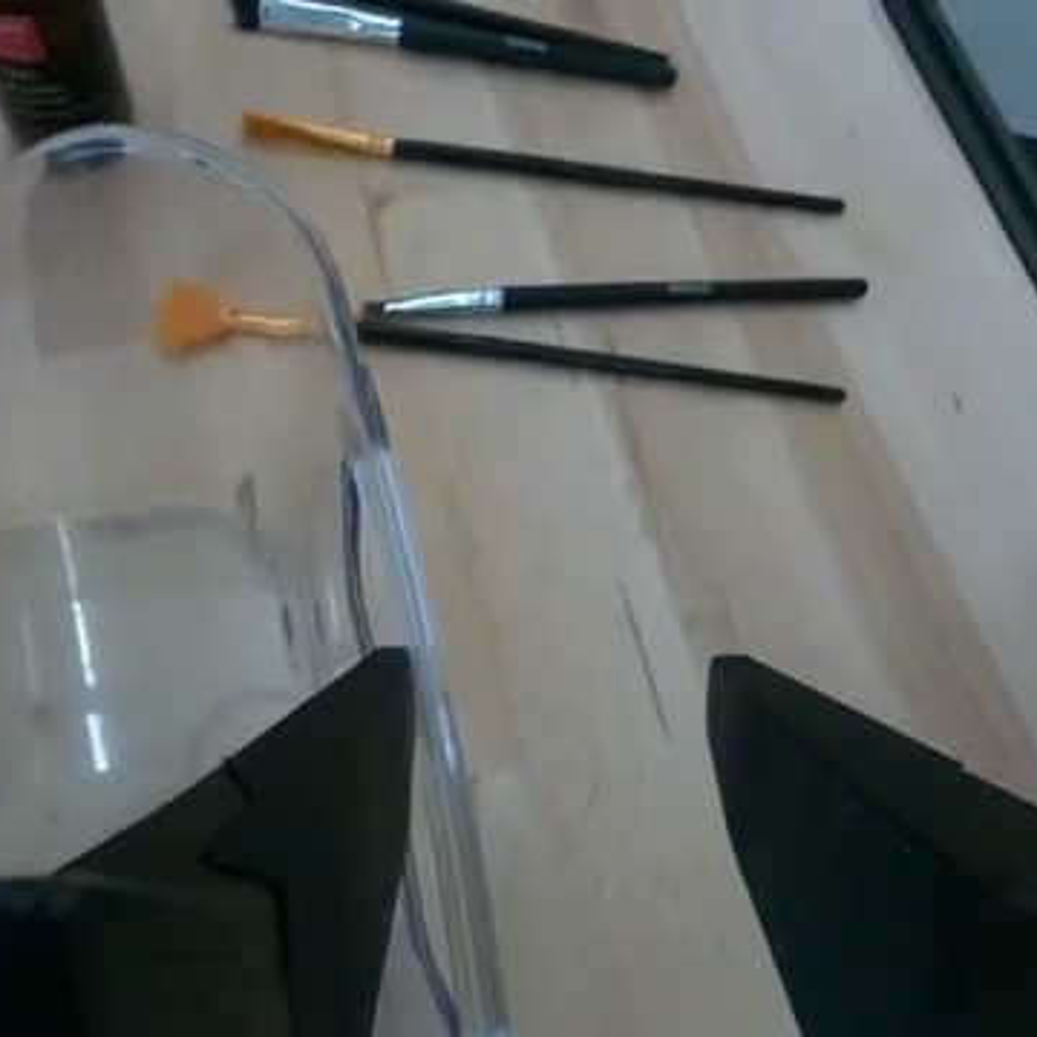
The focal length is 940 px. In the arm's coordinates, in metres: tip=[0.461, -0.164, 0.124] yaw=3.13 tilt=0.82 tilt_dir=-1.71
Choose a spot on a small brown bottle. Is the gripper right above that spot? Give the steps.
Small brown bottle: pixel (41, 41)
Where the gripper would land: (466, 829)
Error right in the picture ≈ -0.105 m
Error up in the picture ≈ 0.162 m
Picture right, in the arm's axes = (cos(yaw), sin(yaw)) = (cos(3.13), sin(3.13)) = (-1.000, 0.012)
Picture up, in the arm's axes = (-sin(yaw), cos(yaw)) = (-0.012, -1.000)
Move = error right × picture right + error up × picture up = -0.105 × (-1.000, 0.012) + 0.162 × (-0.012, -1.000) = (0.103, -0.163) m
Goal = tip + move = (0.461, -0.164) + (0.103, -0.163) = (0.564, -0.327) m
Length of the move = √(0.103² + (-0.163)²) = 0.193 m
Lined up (within 0.02 m)? 0.193 ≥ 0.02, so no
